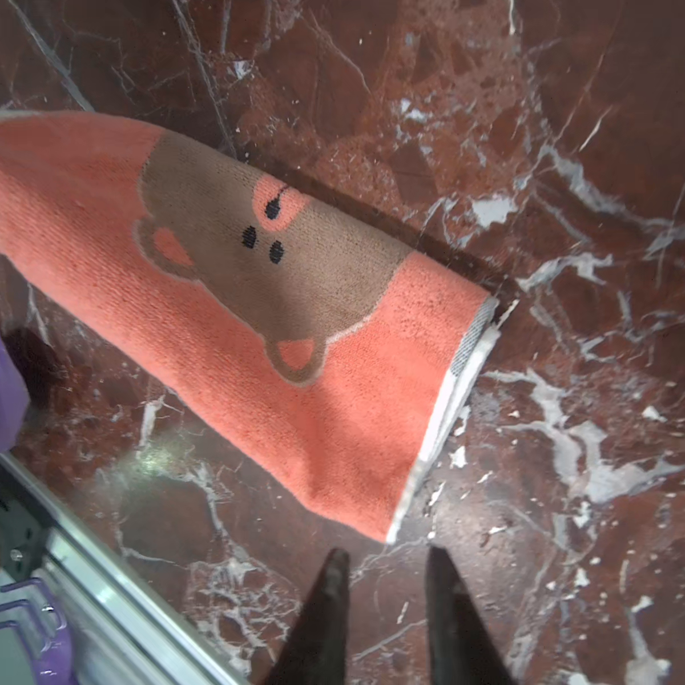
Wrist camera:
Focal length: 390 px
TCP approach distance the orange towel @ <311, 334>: 13 cm.
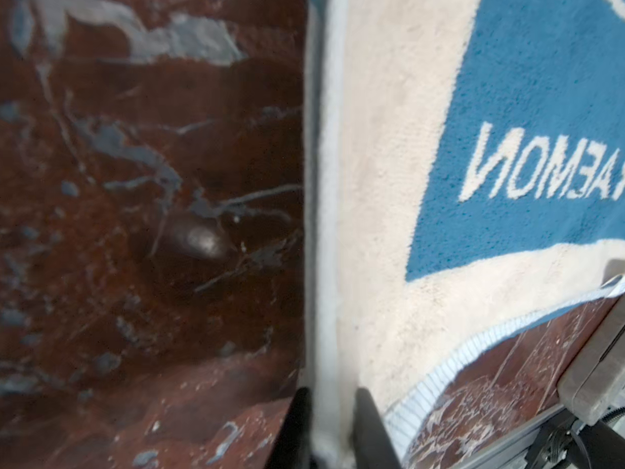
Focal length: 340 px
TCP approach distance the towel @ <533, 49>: 5 cm.
